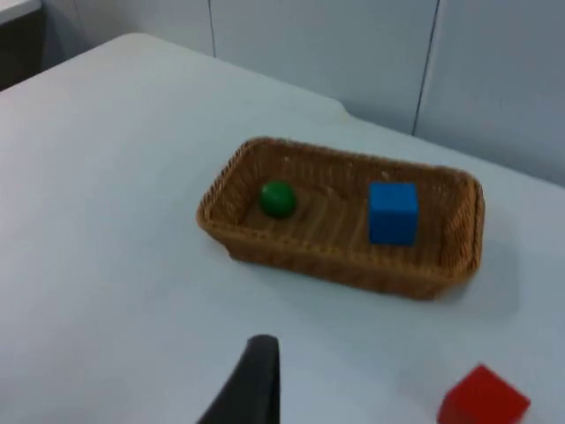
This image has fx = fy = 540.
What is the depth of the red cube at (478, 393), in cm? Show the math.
Real size: about 6.1 cm
Opposite edges: (446, 393), (523, 393)
Apparent size = 523 - 446 = 77 px
Distance from the camera = focal length * real size / apparent size = 540 * 6.1 / 77 = 42.8 cm
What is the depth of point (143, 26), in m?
1.059
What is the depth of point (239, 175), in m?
0.653
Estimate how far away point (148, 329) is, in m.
0.546
